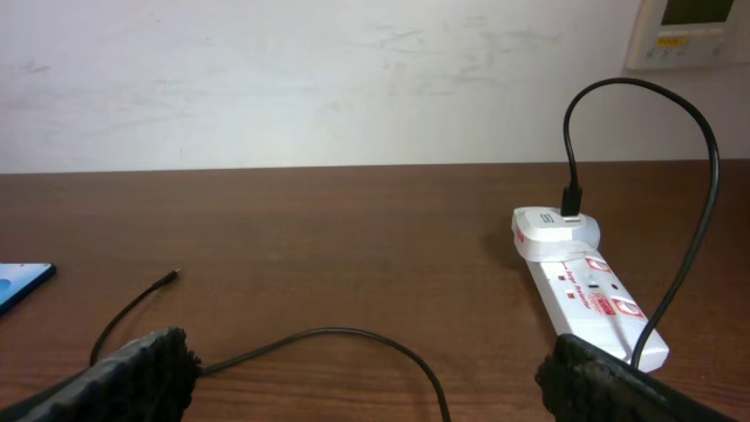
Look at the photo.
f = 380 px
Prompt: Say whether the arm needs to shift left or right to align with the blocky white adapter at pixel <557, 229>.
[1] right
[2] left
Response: [1]

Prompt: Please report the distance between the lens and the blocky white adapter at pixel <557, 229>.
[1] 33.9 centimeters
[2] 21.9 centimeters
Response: [1]

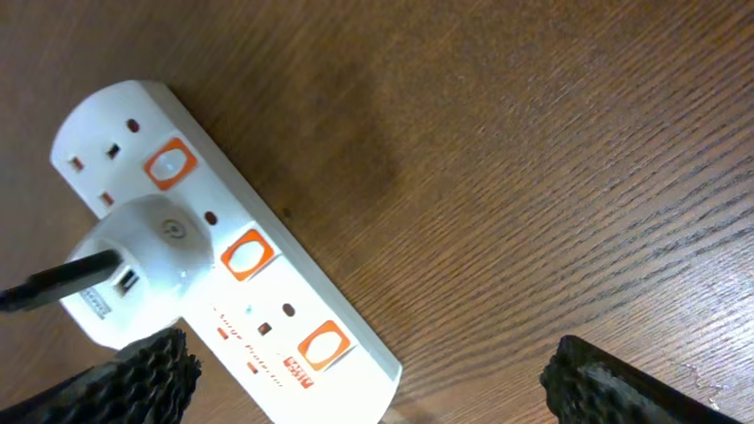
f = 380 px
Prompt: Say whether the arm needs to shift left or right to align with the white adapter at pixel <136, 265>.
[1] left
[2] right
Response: [1]

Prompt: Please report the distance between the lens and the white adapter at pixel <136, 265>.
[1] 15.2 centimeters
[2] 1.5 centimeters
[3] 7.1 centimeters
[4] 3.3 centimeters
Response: [1]

